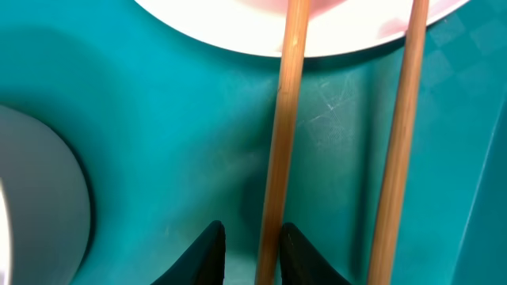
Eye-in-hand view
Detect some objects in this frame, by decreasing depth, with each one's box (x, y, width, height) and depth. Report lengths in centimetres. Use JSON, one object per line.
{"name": "white plate", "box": [136, 0, 332, 57], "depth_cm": 10.7}
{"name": "white cup", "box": [0, 106, 90, 179], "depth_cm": 9.1}
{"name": "wooden chopstick", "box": [256, 0, 54, 285], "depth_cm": 8.9}

